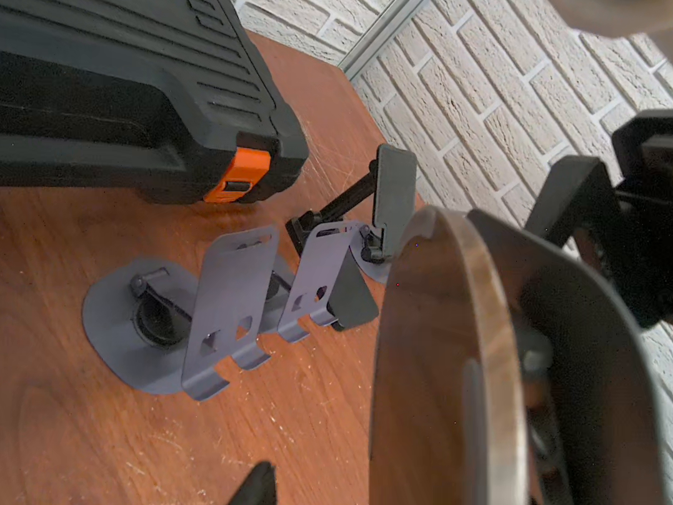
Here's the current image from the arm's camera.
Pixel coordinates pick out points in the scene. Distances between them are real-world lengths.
Measured point to point, the spot at pixel (220, 281) and the spot at pixel (122, 413) are 8.4 cm apart.
The distance from the spot at pixel (175, 40) to the spot at pixel (358, 312) is 26.0 cm.
For the spot at pixel (470, 99) versus the spot at pixel (358, 312), closer to the camera is the spot at pixel (358, 312).
In the real scene, the spot at pixel (204, 407) and the spot at pixel (470, 99) are separated by 63.2 cm, point to point.
Judging by eye, the spot at pixel (175, 40) is 31.5 cm from the camera.
From the viewpoint of this photo, the spot at pixel (122, 413) is 24.1 cm away.
In the comparison between the spot at pixel (220, 281) and the spot at pixel (204, 407), the closer to the camera is the spot at pixel (220, 281).
